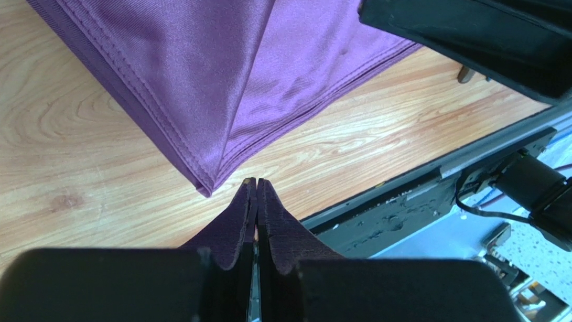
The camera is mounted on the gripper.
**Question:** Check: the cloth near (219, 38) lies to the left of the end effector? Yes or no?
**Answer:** Yes.

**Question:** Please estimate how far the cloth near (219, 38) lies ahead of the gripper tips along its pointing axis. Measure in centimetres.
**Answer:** 5.2 cm.

